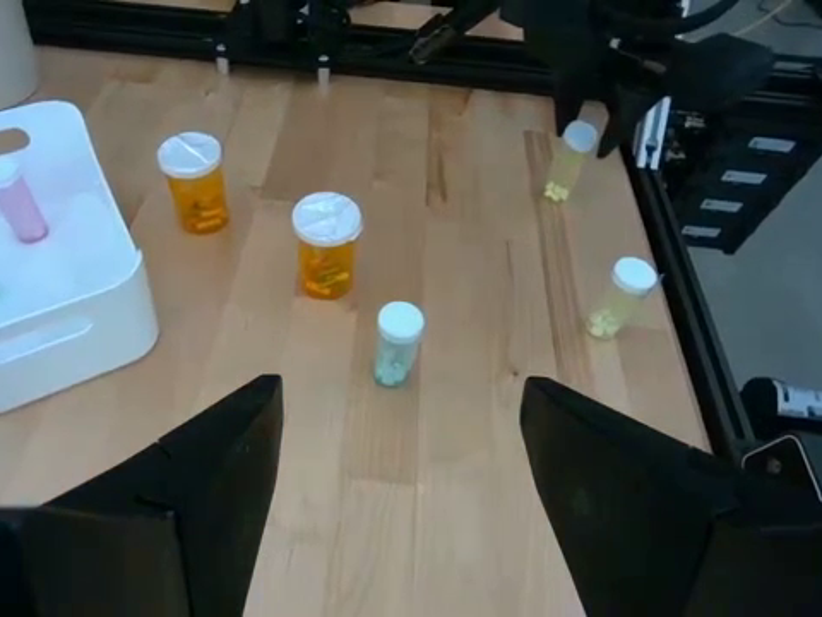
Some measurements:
How far away along the pointing direction is the white bin seen at (65, 326) from the gripper fingertips? Roughly is fine. Answer: Around 19 centimeters
Side of the pale yellow bottle seen at (632, 273) with respect to the end effector: left or right? Answer: Right
Please say if the white bin seen at (65, 326) is on the left or right of the tool. Answer: Left
